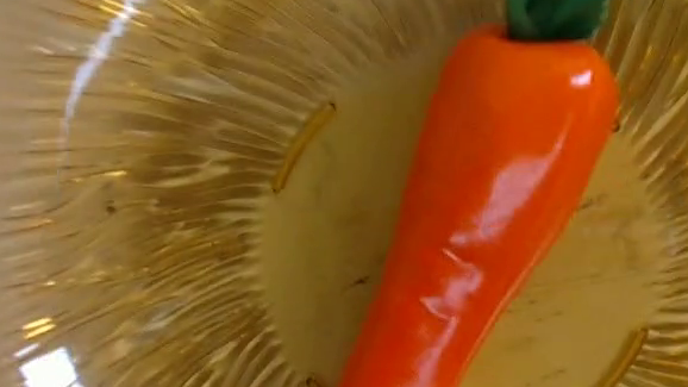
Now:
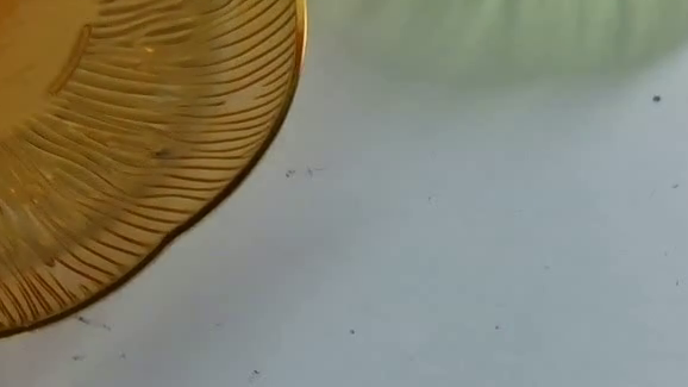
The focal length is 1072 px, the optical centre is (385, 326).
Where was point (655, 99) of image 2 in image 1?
out of view
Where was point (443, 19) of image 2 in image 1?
out of view
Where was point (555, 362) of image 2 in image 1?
out of view
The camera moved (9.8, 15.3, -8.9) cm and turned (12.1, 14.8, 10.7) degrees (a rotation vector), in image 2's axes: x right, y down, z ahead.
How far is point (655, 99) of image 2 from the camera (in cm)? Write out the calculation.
Match in image 1: out of view, so can't triangulate
Depth ≈ 38.9 cm
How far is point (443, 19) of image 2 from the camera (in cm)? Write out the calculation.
Match in image 1: out of view, so can't triangulate
Depth ≈ 38.2 cm
